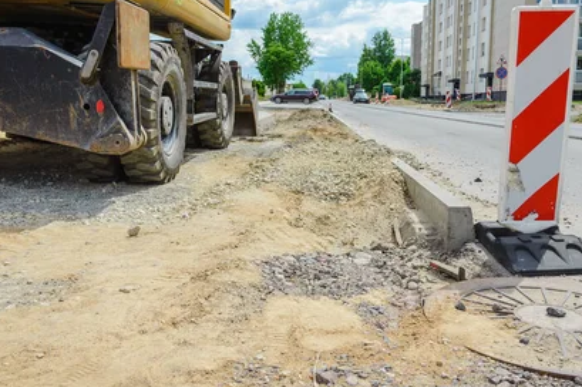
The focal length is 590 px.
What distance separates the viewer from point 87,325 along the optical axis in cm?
296

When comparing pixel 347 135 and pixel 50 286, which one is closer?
pixel 50 286

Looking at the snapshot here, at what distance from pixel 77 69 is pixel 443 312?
3490 mm

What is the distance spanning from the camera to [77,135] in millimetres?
4978

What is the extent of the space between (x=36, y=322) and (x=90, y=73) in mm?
2421

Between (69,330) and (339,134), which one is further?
(339,134)

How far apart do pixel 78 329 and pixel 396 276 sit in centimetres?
190

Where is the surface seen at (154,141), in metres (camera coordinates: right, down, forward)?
(-1.31, -0.50, 5.75)

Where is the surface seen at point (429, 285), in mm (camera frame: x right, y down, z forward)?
(852, 565, 3644)

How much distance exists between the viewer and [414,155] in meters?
10.3

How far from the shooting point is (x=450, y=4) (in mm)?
73421

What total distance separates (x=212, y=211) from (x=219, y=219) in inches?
11.9

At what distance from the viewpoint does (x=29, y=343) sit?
9.06 feet

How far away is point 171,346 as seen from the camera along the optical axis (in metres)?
2.73

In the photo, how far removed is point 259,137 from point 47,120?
25.0 ft

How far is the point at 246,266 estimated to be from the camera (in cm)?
378

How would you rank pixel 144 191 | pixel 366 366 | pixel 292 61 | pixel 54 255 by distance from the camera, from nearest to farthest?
pixel 366 366
pixel 54 255
pixel 144 191
pixel 292 61

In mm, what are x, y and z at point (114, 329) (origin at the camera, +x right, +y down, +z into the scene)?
(-845, 651, 2919)

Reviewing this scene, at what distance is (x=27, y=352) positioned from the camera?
8.78 ft

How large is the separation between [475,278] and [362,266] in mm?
745

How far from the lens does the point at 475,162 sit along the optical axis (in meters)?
9.44

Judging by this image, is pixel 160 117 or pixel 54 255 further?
pixel 160 117

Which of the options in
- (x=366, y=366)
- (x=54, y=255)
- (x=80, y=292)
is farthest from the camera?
(x=54, y=255)
